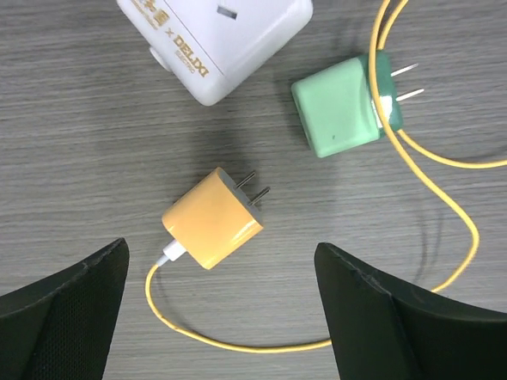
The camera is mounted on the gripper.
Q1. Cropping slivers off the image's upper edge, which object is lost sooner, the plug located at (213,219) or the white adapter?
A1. the white adapter

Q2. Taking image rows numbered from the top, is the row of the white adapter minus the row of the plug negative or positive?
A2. negative

